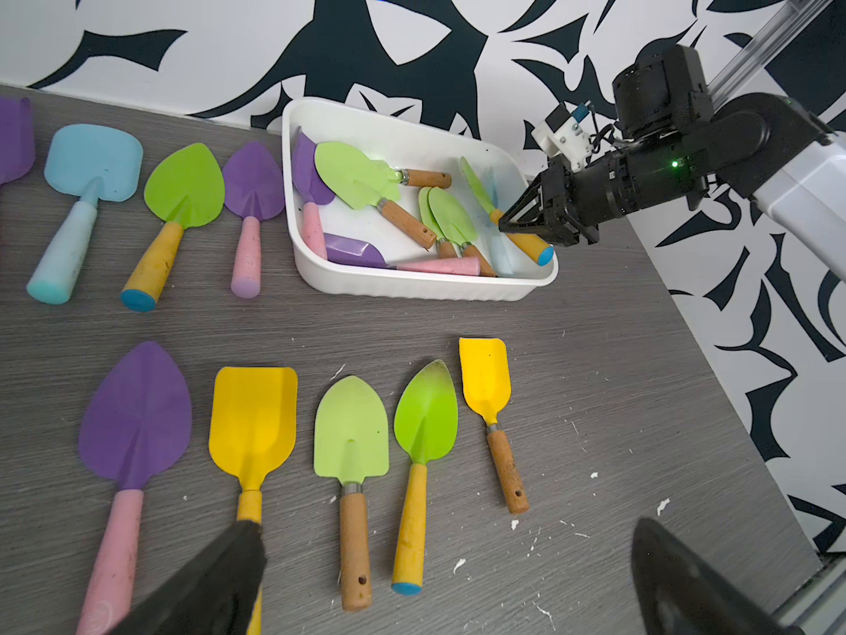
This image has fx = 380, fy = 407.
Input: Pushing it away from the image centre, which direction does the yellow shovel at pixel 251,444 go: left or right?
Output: left
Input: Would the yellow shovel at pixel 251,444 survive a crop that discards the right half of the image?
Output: yes
